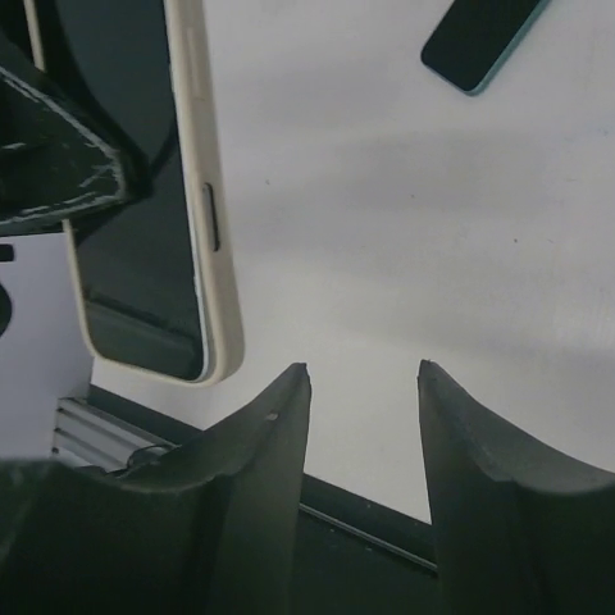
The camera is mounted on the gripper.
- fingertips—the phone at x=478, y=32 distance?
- Looks like 341 millimeters.
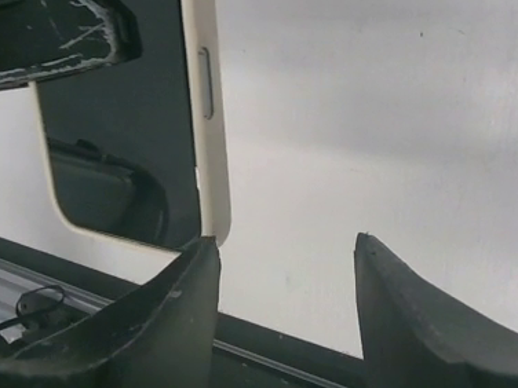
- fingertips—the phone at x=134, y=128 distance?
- Looks like 57 millimeters.
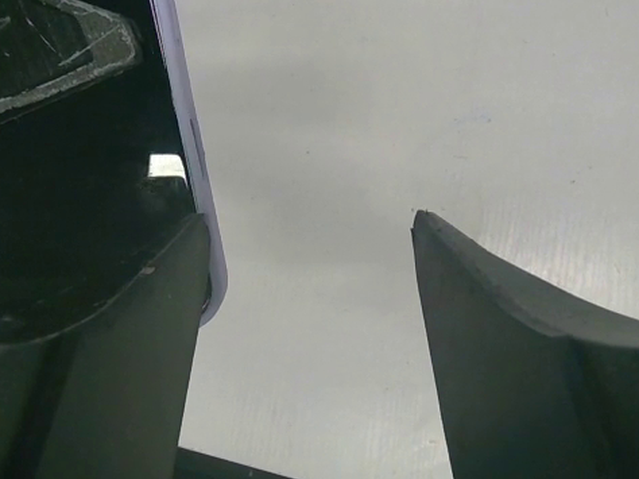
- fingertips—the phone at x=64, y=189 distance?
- Looks like 71 millimeters.
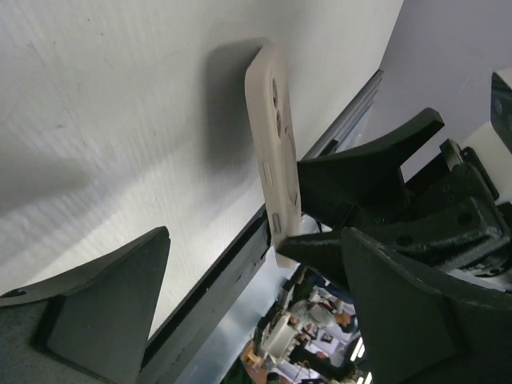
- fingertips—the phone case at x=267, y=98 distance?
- Looks like 70 millimeters.
